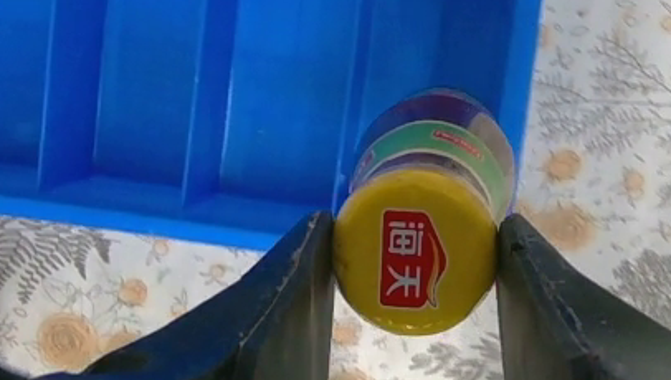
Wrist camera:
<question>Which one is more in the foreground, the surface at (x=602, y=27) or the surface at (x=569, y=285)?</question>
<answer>It's the surface at (x=569, y=285).</answer>
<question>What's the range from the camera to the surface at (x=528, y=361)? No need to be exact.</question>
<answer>It's 10 centimeters away.</answer>
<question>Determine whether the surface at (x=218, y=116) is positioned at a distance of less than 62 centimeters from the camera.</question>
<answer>Yes.</answer>
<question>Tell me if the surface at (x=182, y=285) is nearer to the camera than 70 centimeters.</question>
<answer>Yes.</answer>
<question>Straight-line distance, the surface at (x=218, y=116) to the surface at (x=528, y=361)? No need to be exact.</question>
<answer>Roughly 36 centimeters.</answer>
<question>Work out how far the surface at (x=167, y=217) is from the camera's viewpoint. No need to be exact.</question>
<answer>Around 38 centimeters.</answer>
